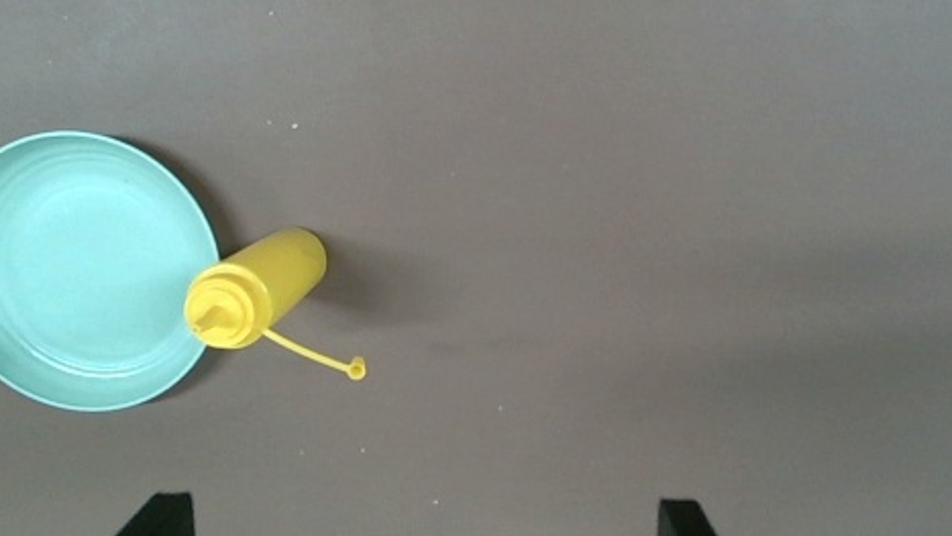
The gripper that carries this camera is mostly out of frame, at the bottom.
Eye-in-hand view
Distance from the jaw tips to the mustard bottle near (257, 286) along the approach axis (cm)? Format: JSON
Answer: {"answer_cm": 25.7}
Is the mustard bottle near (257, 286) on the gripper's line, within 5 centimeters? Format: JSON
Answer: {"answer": false}
